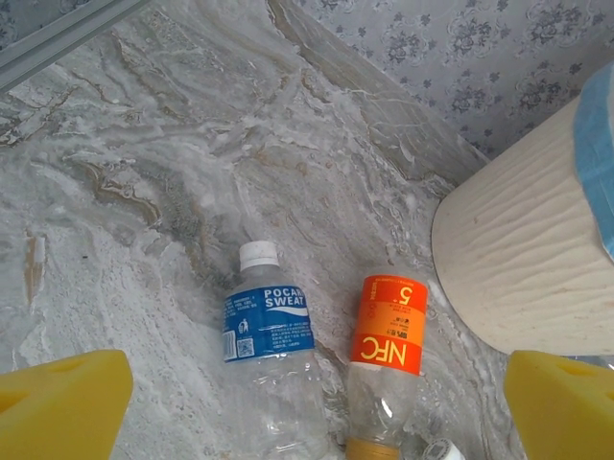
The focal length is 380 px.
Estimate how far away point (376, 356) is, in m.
0.299
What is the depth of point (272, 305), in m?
0.266
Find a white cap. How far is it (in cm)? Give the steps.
Location: (256, 253)
Opposite edges: (240, 257), (277, 251)
Size in pixels = sqrt((277 - 240)^2 + (257 - 251)^2) = 37 px
Real size ≈ 3.0 cm
Depth = focal length * real size / size in pixels = 380 * 3.0 / 37 = 30.8 cm
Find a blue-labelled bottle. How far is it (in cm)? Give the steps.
Location: (278, 424)
Opposite edges: (224, 355), (314, 348)
Size in pixels = sqrt((314 - 224)^2 + (355 - 348)^2) = 90 px
Real size ≈ 6.5 cm
Depth = focal length * real size / size in pixels = 380 * 6.5 / 90 = 27.4 cm
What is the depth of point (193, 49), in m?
0.401
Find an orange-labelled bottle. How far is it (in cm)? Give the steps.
Location: (387, 347)
Opposite edges: (352, 362), (419, 371)
Size in pixels = sqrt((419 - 352)^2 + (371 - 362)^2) = 68 px
Real size ≈ 5.4 cm
Depth = focal length * real size / size in pixels = 380 * 5.4 / 68 = 30.2 cm
